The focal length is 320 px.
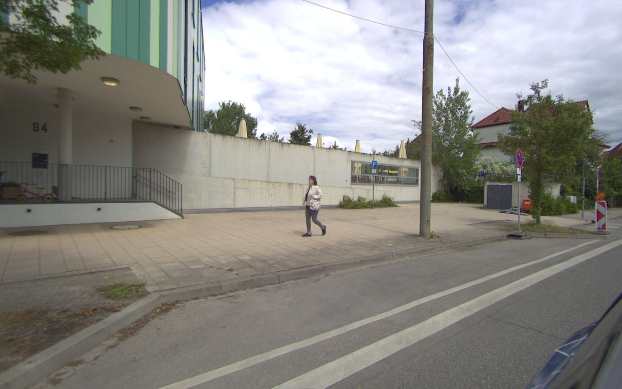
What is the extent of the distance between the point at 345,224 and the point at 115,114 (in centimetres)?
945

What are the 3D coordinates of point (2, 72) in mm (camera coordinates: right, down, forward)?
(-3449, -1284, 3638)

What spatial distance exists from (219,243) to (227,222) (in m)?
3.02

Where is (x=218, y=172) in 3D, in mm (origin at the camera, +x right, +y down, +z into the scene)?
(-4119, -801, 14968)

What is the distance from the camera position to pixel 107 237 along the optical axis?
23.6 feet

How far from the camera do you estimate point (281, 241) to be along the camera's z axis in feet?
25.2

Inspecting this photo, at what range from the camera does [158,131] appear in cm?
1325

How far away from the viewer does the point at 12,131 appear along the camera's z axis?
34.2 feet

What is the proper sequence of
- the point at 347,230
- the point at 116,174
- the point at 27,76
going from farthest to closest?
the point at 116,174 > the point at 347,230 > the point at 27,76

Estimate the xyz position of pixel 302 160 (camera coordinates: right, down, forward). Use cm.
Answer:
(-26, -164, 1820)

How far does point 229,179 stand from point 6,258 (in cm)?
863

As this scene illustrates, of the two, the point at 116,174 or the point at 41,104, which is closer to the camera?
the point at 41,104

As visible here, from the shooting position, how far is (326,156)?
1934 centimetres

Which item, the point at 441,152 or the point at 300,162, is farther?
the point at 441,152

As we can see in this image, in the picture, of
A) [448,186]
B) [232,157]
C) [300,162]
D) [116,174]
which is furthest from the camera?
[448,186]

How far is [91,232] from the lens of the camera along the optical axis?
7.58 meters

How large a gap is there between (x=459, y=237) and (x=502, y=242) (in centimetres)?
129

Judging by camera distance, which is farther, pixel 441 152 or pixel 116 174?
pixel 441 152

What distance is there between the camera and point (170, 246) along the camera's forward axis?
6.68 meters

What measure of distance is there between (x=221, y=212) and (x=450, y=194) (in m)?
22.3

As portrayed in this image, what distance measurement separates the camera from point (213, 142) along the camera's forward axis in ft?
48.4

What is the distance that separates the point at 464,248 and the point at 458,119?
23057 millimetres

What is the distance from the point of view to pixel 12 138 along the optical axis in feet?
34.1
